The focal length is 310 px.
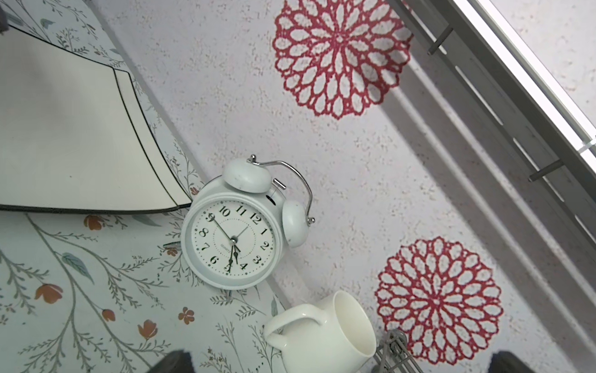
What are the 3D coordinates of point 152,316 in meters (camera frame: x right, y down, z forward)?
(-0.127, 0.109, 0.295)

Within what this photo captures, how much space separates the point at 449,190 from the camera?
1.296ft

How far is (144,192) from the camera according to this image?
38.3 cm

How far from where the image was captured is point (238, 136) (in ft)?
1.70

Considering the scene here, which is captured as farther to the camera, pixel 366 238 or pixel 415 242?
pixel 366 238

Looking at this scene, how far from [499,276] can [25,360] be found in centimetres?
46.3

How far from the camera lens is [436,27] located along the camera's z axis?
28.8cm

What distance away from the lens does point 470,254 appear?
0.39 meters

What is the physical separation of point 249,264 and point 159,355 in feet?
0.36

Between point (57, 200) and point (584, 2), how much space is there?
1.905 ft

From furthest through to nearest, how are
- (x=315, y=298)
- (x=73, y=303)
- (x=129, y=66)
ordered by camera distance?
(x=129, y=66) → (x=315, y=298) → (x=73, y=303)

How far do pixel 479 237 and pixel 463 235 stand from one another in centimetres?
2.0

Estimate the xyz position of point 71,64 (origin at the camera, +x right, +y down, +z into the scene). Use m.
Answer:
(-0.276, -0.140, 0.434)

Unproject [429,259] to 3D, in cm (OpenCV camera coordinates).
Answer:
(18.6, 9.6, 41.0)

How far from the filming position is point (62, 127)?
0.36m

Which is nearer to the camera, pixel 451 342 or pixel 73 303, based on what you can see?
pixel 73 303

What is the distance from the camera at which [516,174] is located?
361 mm

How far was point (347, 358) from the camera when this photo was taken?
0.33 m

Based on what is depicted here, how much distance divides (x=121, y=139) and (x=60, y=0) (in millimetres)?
248

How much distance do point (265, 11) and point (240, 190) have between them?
0.30 meters

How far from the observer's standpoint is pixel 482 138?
1.231ft

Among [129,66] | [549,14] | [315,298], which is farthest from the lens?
[129,66]

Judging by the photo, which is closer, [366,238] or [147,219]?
[147,219]
